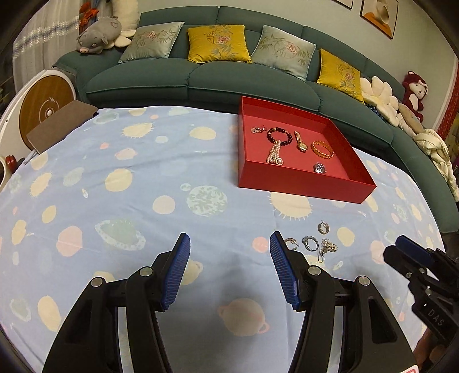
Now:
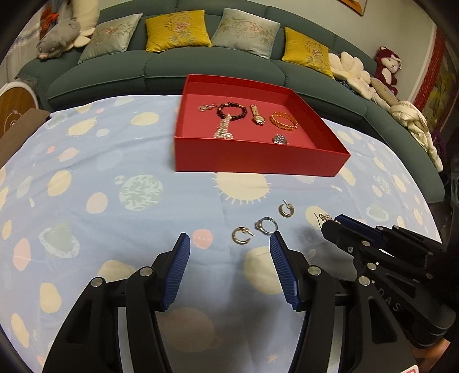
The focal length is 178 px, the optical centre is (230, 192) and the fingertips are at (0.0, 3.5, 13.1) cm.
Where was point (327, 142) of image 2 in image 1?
[357, 172]
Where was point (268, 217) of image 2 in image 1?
[311, 236]
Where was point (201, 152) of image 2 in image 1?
[263, 174]
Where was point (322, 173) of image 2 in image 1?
[351, 200]
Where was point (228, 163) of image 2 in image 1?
[280, 185]
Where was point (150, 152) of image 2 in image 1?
[212, 166]
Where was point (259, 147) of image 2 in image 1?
[304, 174]
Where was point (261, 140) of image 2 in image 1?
[306, 168]
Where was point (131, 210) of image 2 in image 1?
[199, 215]
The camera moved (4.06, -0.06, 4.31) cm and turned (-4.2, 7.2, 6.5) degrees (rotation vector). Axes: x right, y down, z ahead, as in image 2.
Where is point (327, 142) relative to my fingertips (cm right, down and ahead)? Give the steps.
In image 1: (357, 172)
Lens distortion: too large to triangulate
Estimated depth ≈ 26.1 cm
Right of the camera ≈ 16.4 cm
Down from the camera ≈ -8.6 cm
From the fingertips = (right, down, depth) - fingertips = (16.4, -8.6, 26.1) - (0.0, 3.5, 13.1) = (16.4, -12.1, 13.0) cm
Is that point where the fingertips would close? no
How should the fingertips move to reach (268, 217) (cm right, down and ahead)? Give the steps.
In image 1: (311, 236)
Lens distortion: too large to triangulate
Estimated depth ≈ 18.5 cm
Right of the camera = (x - centre x) * depth / focal length = (268 - 230) * 18.5 / 178 = 3.9 cm
Down from the camera = (y - centre y) * depth / focal length = (217 - 192) * 18.5 / 178 = 2.6 cm
From the fingertips = (right, down, depth) - fingertips = (3.9, 2.6, 18.5) - (0.0, 3.5, 13.1) = (3.9, -0.9, 5.4) cm
Is that point where the fingertips would close? no
